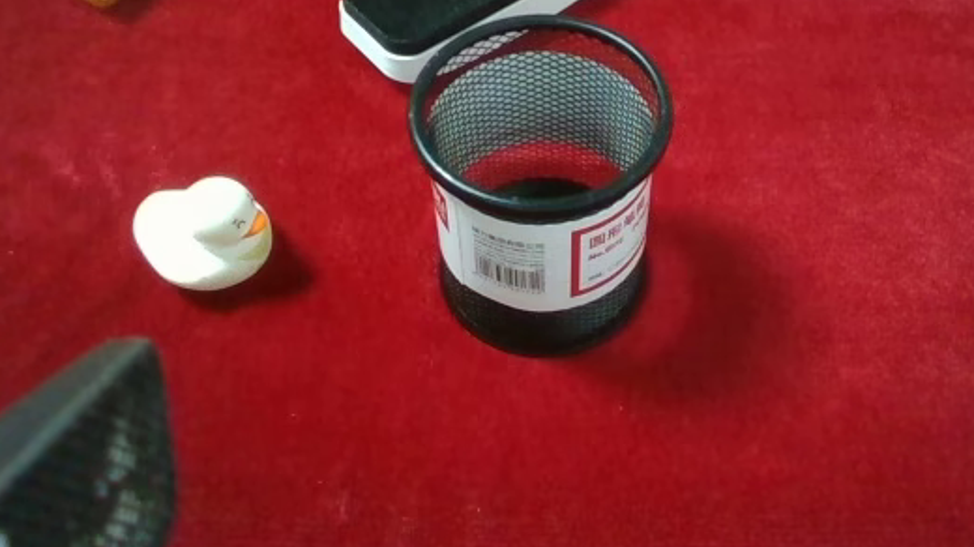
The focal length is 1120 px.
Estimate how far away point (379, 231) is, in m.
0.464
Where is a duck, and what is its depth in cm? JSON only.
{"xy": [203, 233], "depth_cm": 42.3}
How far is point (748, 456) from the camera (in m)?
0.399
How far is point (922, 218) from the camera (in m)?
0.469
